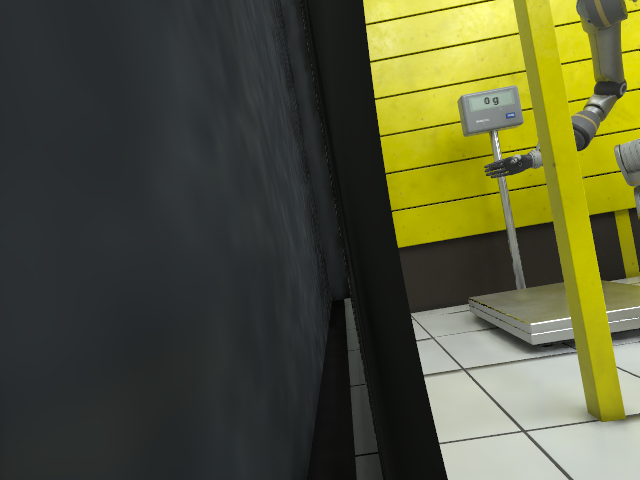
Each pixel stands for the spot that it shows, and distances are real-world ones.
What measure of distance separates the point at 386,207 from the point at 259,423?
470 mm

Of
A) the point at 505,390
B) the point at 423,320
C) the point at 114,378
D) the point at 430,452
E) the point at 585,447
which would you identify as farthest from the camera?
the point at 423,320

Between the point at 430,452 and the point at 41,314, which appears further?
the point at 41,314

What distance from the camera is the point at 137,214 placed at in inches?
9.88

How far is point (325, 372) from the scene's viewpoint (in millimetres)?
1216

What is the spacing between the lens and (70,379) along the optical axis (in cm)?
16.9

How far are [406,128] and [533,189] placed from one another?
2.011 ft

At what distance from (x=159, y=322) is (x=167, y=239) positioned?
0.061 metres

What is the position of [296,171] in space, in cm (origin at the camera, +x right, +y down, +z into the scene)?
(-8.9, -25.9, 157.3)

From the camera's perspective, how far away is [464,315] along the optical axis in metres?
1.642

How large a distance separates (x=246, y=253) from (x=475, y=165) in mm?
1562

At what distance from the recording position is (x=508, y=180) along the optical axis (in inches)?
71.78

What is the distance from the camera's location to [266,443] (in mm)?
458

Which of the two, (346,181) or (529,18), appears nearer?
(346,181)

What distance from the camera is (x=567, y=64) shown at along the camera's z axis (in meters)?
1.815

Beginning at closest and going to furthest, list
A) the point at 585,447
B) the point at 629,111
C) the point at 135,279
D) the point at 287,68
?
the point at 135,279, the point at 585,447, the point at 629,111, the point at 287,68

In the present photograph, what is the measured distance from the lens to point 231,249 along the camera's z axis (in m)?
0.451

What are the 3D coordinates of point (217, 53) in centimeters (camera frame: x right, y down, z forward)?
(-13.6, -24.7, 55.1)

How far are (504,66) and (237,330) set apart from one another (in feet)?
6.139

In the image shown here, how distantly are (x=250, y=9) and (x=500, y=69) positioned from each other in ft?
4.201

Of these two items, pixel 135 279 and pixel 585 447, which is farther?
pixel 585 447

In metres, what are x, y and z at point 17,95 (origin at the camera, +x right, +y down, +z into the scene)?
(-0.121, -0.058, 0.167)

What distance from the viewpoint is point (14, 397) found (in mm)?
141
